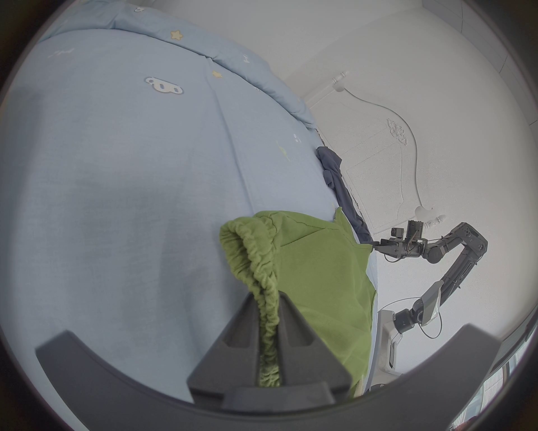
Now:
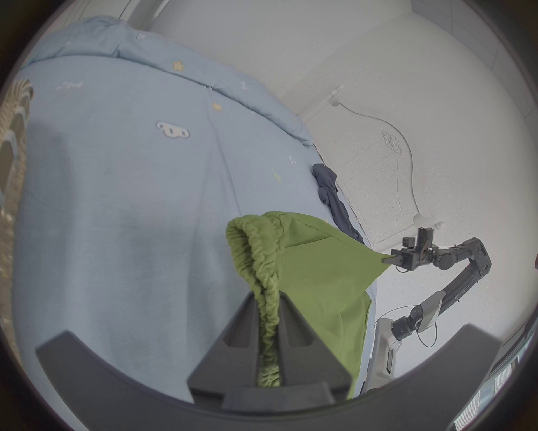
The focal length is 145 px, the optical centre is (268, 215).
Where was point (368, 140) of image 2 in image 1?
[372, 127]
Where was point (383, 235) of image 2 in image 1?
[385, 225]
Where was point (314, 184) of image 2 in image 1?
[319, 166]
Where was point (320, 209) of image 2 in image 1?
[326, 192]
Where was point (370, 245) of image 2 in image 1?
[372, 234]
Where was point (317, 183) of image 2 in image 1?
[321, 165]
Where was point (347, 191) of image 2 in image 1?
[349, 179]
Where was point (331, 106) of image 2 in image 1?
[336, 91]
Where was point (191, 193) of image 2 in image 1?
[179, 150]
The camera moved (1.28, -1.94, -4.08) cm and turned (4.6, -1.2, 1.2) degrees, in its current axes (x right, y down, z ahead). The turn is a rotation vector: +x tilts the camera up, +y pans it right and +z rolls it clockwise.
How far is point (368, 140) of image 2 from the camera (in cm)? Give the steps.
In image 1: (372, 127)
Lens distortion: too large to triangulate
Estimated depth: about 92.4 cm
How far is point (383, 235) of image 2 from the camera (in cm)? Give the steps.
In image 1: (385, 225)
Lens distortion: too large to triangulate
Estimated depth: about 90.8 cm
